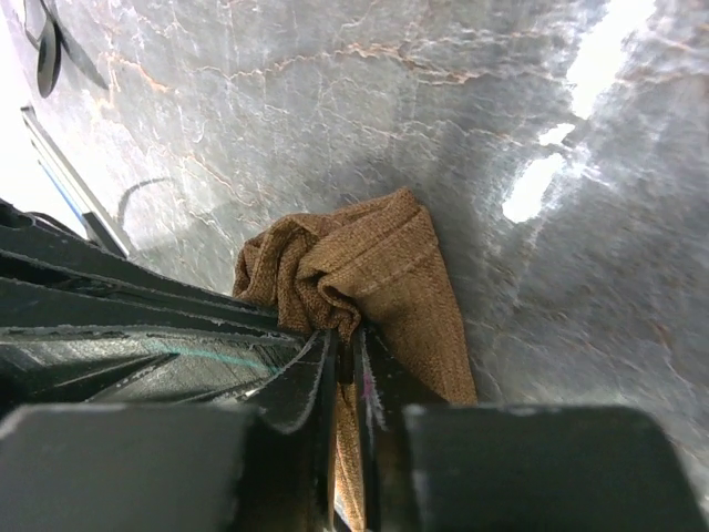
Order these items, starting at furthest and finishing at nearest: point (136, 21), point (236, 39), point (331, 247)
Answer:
point (136, 21), point (236, 39), point (331, 247)

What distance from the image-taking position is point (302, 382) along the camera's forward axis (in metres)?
0.09

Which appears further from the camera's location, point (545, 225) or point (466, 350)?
point (466, 350)

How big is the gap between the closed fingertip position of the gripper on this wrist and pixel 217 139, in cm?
10.8

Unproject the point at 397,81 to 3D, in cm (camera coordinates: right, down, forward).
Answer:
(1.2, -4.8, 11.2)

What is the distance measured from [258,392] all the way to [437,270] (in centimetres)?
5.8

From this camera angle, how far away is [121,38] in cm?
23.1

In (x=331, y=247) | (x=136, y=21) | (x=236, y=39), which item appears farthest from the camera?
(x=136, y=21)

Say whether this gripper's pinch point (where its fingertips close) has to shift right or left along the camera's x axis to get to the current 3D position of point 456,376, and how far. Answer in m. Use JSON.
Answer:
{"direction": "right", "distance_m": 0.032}

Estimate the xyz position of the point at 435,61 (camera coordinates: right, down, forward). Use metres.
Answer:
(0.020, -0.048, 0.101)

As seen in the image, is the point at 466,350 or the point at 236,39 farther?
the point at 236,39

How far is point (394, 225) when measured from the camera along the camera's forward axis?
0.12 meters

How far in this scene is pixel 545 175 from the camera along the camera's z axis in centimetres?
9.3

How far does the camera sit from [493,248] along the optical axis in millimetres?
109

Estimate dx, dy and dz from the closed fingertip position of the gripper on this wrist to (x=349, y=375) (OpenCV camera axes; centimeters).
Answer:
(0.1, 1.1, -2.2)

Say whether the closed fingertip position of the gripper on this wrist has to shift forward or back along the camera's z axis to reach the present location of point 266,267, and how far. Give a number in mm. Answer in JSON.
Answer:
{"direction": "back", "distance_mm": 22}

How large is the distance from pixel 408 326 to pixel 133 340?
70 mm

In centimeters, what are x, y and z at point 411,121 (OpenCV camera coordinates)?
(1.5, -3.8, 11.3)

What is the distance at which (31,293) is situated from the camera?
0.09m

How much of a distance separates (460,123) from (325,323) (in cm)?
6.6

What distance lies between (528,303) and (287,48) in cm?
10.6

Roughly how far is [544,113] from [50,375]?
0.425 ft

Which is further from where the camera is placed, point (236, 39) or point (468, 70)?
point (236, 39)

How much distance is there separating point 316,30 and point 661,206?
0.10m

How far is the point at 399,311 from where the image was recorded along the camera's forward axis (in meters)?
0.12

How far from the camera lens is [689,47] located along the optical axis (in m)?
0.07

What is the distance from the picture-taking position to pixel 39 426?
0.111 ft
